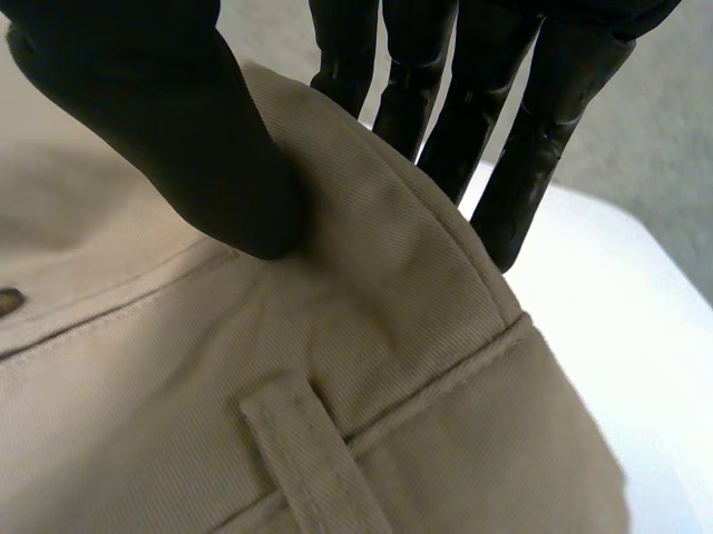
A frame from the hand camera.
point (591, 234) to point (621, 169) dist (cm)	14.5
point (621, 169) depth estimate (cm)	55.7
line length point (702, 112) to point (617, 135) (cm)	8.8
